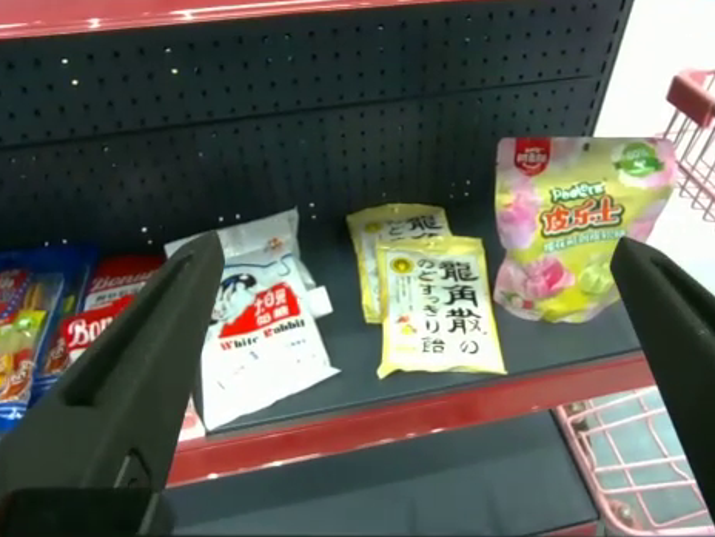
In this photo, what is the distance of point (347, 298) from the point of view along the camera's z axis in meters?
0.594

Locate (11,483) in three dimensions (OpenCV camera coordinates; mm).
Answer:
(-45, 28, 69)

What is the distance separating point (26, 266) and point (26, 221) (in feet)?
0.173

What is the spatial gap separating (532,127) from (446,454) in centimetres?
54.5

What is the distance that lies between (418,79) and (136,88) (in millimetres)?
302

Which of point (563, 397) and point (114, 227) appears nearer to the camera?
point (563, 397)

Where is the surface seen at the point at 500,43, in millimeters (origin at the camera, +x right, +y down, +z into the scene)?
(161, -252, 565)

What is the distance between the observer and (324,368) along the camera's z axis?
51.9 centimetres

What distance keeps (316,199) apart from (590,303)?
0.357 m

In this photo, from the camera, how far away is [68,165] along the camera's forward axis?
1.899 feet

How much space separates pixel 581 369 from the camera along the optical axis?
524 mm

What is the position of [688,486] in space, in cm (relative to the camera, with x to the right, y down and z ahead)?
(55.3, 36.5, 81.1)

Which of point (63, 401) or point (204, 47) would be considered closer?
point (63, 401)

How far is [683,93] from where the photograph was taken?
1.672 feet

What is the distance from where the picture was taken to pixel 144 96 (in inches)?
21.33

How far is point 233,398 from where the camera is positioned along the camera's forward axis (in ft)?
1.641

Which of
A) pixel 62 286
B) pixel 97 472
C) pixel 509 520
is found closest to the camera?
pixel 97 472

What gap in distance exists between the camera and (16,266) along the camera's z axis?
61.4 centimetres

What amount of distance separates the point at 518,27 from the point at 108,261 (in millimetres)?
566

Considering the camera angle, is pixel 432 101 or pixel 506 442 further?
pixel 506 442

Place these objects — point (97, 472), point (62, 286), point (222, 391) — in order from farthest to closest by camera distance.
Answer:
point (62, 286) > point (222, 391) > point (97, 472)

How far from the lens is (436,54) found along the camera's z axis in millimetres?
562

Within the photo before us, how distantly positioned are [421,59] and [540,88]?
0.160m
